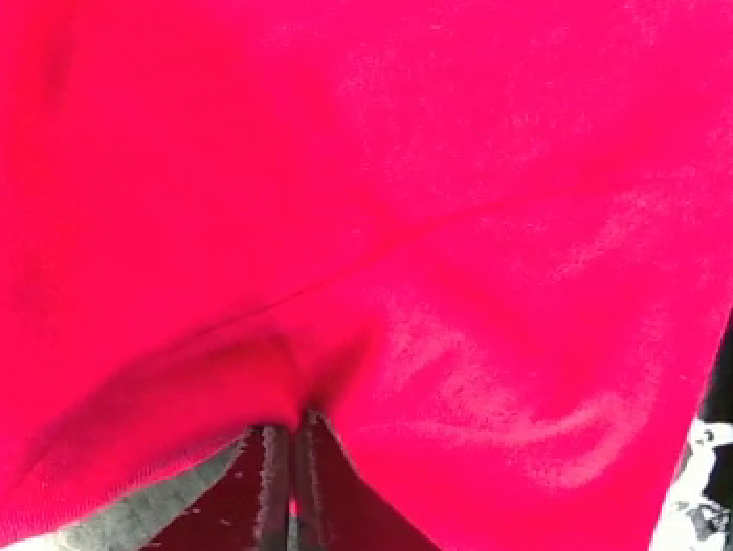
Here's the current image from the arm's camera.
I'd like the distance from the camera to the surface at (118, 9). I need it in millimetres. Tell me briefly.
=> The surface at (118, 9) has a depth from the camera of 127 millimetres.
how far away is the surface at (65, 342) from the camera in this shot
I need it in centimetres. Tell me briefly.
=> The depth of the surface at (65, 342) is 13.3 centimetres.
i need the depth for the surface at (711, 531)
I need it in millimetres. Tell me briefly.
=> The depth of the surface at (711, 531) is 189 millimetres.
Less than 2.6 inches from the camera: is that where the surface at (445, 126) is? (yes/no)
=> No.
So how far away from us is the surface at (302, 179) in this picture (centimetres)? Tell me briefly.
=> Seen from the camera, the surface at (302, 179) lies at a depth of 14.1 centimetres.
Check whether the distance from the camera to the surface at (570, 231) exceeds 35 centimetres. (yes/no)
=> No.
